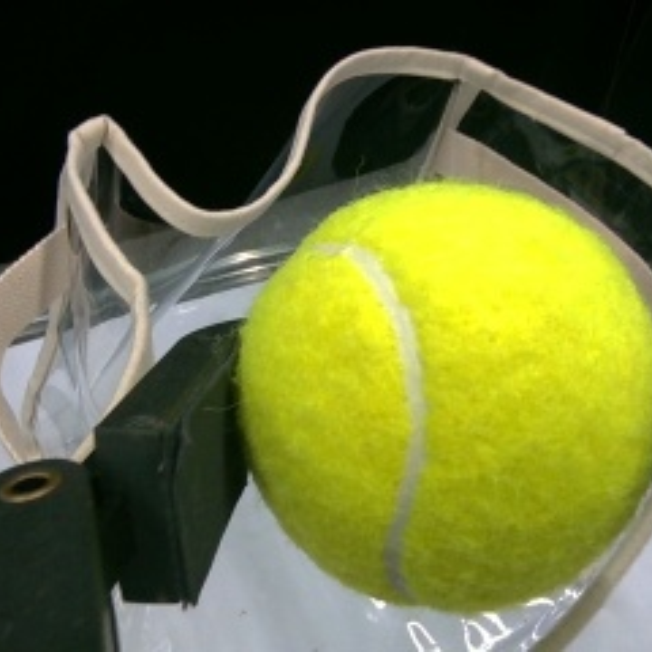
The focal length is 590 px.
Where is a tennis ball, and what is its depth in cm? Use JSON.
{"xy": [452, 373], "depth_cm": 5.6}
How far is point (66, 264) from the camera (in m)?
0.215
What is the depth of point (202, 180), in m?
1.204
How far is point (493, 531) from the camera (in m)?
0.059
